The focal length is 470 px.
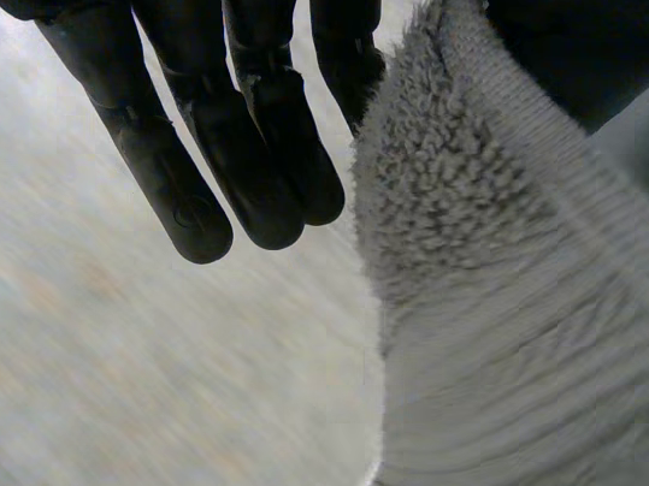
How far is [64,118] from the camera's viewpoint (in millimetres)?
577

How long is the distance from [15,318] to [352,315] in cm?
39.2

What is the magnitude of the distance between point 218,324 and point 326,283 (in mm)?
144

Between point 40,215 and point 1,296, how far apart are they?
10.0 centimetres

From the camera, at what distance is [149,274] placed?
56.5cm

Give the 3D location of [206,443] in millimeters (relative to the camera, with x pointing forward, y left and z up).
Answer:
(546, 138, -235)

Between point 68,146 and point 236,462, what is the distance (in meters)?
0.43

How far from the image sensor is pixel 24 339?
52.8 centimetres

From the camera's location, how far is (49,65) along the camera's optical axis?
58.4 centimetres

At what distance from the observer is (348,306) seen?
0.61 metres

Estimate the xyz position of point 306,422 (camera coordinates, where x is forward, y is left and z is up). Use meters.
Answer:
(0.572, 0.022, -0.220)

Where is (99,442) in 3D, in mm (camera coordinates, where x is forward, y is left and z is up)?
(525, 254, -225)

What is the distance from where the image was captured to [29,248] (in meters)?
0.54

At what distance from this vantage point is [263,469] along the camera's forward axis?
55.3 centimetres

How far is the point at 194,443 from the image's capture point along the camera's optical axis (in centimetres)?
54.4

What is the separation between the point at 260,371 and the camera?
571 mm

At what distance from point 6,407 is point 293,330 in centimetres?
32.8
